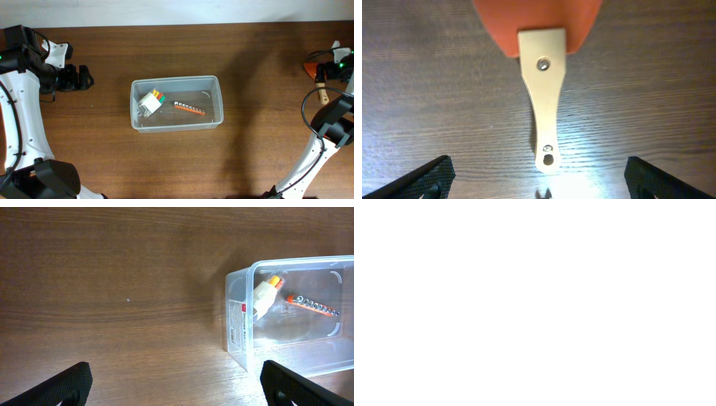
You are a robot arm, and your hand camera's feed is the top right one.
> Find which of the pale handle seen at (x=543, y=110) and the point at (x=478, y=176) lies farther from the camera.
the point at (x=478, y=176)
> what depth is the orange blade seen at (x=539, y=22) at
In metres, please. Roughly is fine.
0.13 metres
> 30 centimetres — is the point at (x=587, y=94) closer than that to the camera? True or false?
true
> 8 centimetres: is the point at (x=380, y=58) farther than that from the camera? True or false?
true
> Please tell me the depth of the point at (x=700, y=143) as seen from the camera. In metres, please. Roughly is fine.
0.19 metres
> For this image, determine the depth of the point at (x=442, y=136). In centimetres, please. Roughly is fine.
17 centimetres
